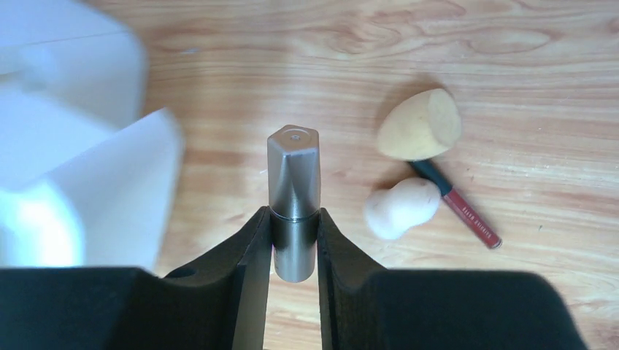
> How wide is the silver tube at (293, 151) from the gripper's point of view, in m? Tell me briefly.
The physical width of the silver tube at (293, 151) comes out to 0.020 m.
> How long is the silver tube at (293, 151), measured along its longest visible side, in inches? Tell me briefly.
At full length, the silver tube at (293, 151) measures close to 2.7 in.
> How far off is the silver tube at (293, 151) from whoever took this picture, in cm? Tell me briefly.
The silver tube at (293, 151) lies at roughly 11.3 cm from the camera.
